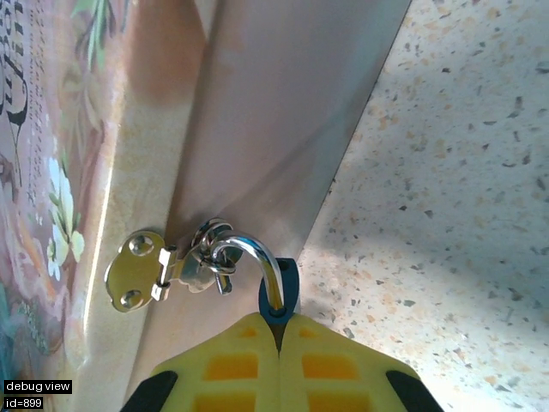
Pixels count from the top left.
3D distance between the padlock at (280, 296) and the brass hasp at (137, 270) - 0.037 metres
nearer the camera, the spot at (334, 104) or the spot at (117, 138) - the spot at (117, 138)
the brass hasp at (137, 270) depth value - 0.077 metres
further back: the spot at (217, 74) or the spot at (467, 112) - the spot at (467, 112)
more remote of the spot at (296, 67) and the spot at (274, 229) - the spot at (274, 229)
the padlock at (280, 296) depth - 0.090 metres
